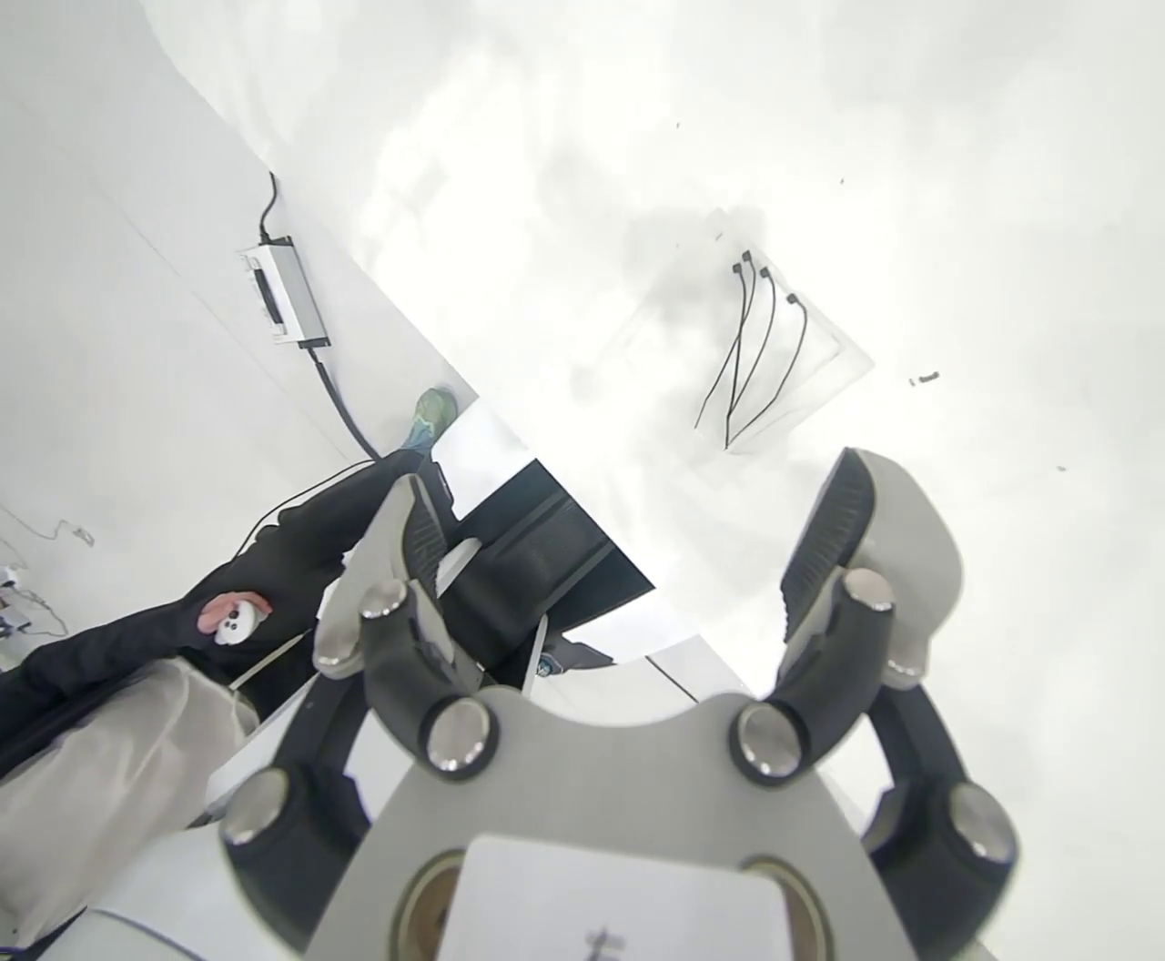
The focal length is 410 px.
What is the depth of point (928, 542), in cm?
8.2
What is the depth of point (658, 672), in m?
1.306
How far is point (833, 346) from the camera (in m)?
0.205
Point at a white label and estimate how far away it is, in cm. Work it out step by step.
Position in the image: (528, 899)
Opposite edges: (454, 898), (783, 898)
Apparent span = 783 - 454 = 329 px
Actual span ≈ 3.5 cm
Distance from the camera = focal length · actual span / apparent span = 410 · 3.5 / 329 = 4.4 cm
